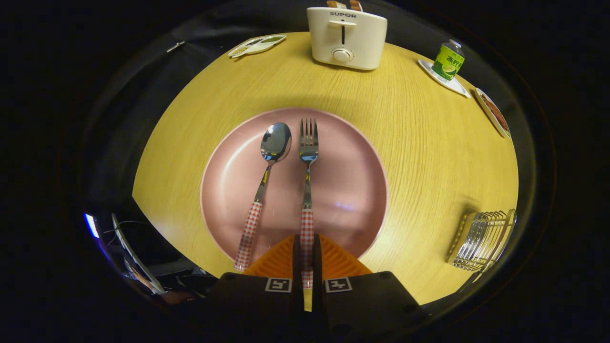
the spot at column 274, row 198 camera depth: 17 centimeters
